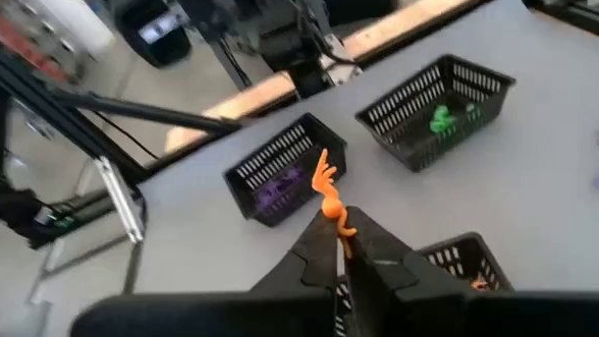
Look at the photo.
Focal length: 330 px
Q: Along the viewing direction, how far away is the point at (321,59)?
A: 54.7 centimeters
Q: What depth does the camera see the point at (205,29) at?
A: 31.3 centimeters
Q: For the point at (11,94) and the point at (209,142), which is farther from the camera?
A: the point at (209,142)
